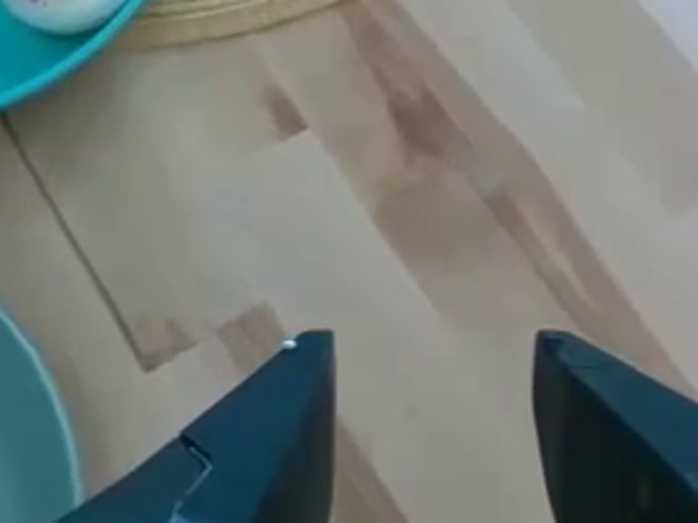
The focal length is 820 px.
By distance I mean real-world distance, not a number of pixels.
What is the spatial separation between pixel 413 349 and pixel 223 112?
0.342 feet

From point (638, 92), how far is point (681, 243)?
0.058 metres

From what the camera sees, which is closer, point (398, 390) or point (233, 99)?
point (398, 390)

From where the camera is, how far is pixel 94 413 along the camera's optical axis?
0.258 m

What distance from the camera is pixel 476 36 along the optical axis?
298 mm

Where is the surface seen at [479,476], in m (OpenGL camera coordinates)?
(0.041, -0.067, -0.257)

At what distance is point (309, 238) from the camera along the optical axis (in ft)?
0.903

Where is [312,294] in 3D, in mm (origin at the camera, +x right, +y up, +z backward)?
(-12, -11, -270)

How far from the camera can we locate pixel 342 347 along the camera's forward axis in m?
0.266

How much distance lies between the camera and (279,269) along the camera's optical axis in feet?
0.893

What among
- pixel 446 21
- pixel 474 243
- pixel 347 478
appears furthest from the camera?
pixel 446 21

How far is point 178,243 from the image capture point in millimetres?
273

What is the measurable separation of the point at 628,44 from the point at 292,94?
0.412 ft

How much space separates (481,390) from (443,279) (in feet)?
0.125

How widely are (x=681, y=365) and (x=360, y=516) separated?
0.379ft

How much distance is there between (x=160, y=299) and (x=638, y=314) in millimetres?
157

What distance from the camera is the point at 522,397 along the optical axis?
26.4cm

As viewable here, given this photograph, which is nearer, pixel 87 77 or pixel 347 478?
pixel 347 478

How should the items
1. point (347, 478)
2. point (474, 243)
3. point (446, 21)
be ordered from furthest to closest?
point (446, 21) → point (474, 243) → point (347, 478)

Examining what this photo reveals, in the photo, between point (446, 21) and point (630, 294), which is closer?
point (630, 294)

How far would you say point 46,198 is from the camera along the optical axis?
0.276 meters

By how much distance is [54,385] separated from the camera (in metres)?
0.257

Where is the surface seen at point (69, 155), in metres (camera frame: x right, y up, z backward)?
(-0.094, 0.036, -0.280)
